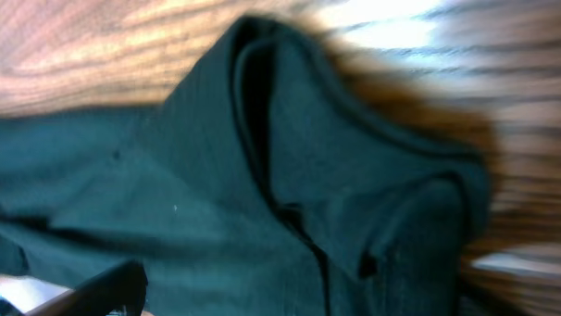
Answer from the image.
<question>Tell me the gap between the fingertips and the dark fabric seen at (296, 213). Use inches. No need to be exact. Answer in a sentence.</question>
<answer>Distance is 1 inch.</answer>
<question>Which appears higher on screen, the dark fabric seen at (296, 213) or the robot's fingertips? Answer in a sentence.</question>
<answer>In the picture, the dark fabric seen at (296, 213) appears higher than the robot's fingertips.</answer>
